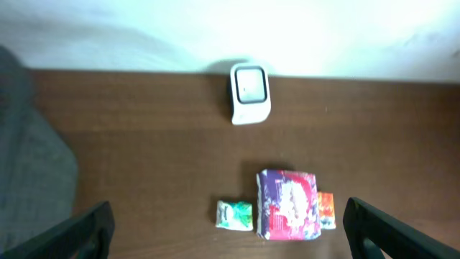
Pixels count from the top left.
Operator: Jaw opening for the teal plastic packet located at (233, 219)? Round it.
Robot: ~5 centimeters
